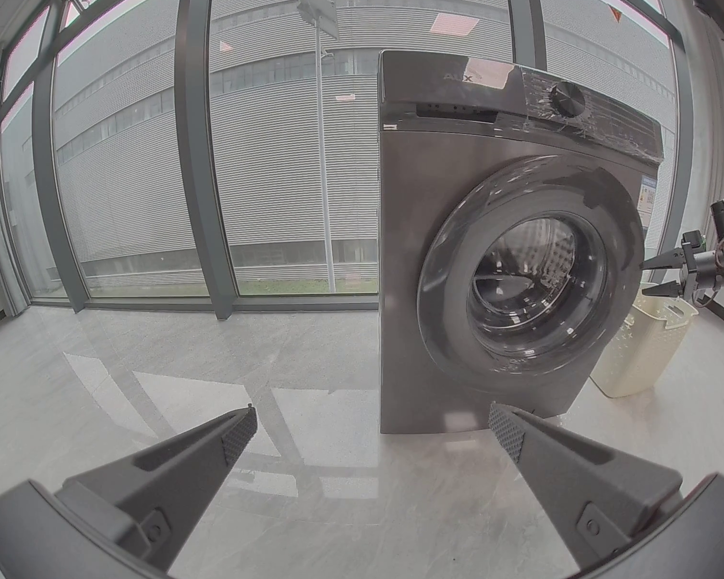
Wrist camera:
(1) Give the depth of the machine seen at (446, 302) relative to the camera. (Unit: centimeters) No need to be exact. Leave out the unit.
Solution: 39
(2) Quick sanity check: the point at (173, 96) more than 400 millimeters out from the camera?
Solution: Yep.
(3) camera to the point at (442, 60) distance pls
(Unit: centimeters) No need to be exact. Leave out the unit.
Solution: 26
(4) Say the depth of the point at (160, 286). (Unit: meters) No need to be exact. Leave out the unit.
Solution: 1.31
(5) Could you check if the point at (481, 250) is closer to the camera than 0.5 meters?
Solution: Yep.
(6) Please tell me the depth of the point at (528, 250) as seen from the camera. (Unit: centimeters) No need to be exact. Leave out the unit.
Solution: 43
